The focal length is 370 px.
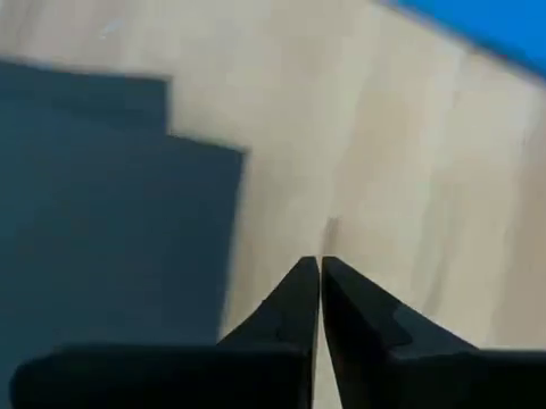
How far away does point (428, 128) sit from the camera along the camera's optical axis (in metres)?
0.163

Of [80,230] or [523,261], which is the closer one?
[80,230]

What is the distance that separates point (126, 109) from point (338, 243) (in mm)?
95

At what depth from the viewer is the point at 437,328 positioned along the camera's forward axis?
6.1 cm

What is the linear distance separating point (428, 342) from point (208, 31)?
12.7cm

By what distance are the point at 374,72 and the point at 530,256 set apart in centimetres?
11.6

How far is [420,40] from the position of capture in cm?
16.4

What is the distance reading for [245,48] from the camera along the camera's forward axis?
0.463 ft

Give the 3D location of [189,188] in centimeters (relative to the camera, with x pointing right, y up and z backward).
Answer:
(-3.0, 0.6, -13.3)

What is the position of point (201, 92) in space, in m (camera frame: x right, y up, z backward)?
(-0.026, 0.041, -0.136)

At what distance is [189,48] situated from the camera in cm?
13.5

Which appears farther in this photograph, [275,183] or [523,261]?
[523,261]

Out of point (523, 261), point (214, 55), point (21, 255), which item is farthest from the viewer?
point (523, 261)

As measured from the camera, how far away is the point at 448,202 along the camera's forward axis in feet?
0.538

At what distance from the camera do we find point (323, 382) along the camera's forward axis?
5.94 inches

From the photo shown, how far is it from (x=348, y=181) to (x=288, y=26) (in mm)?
66

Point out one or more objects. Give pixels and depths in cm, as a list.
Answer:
- blue sheet [532, 33]: 18.3 cm

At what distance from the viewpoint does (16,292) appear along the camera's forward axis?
117 mm
